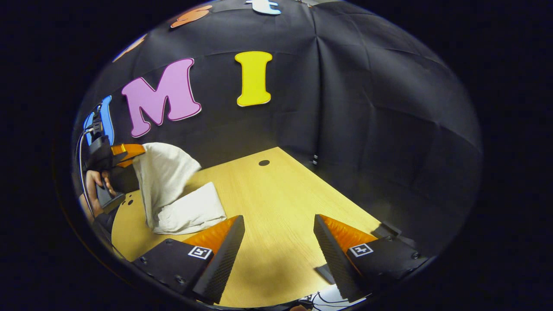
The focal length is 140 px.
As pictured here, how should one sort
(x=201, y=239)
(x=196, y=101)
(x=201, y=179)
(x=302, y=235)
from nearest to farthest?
1. (x=201, y=239)
2. (x=302, y=235)
3. (x=196, y=101)
4. (x=201, y=179)

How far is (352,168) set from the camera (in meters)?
0.650

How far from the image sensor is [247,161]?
0.692 metres

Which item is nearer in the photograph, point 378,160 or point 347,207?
point 347,207

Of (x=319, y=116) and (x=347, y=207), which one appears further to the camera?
(x=319, y=116)

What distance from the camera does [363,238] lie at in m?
0.080

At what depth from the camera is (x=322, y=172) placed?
827mm

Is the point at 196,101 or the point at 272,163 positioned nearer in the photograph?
the point at 196,101

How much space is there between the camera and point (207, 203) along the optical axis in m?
0.389

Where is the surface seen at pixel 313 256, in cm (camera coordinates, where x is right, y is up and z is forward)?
(8.6, -25.9, 24.0)

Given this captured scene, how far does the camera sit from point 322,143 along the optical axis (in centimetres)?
76.2

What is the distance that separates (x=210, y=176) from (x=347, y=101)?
0.768 meters

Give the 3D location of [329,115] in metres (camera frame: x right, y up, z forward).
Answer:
(0.272, 0.257, 0.652)

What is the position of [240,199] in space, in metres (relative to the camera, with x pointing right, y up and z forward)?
(-0.128, -0.163, 0.458)

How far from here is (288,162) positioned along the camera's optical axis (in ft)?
2.105

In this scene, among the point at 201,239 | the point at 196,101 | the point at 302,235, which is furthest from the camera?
the point at 196,101

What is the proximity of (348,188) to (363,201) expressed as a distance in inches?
5.11

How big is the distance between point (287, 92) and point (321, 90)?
195 millimetres

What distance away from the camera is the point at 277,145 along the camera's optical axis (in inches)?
31.69

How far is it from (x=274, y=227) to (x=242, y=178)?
299 millimetres

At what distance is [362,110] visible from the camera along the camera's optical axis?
497 mm

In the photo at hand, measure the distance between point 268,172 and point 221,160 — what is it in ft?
0.935

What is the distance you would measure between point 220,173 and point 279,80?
57.7cm
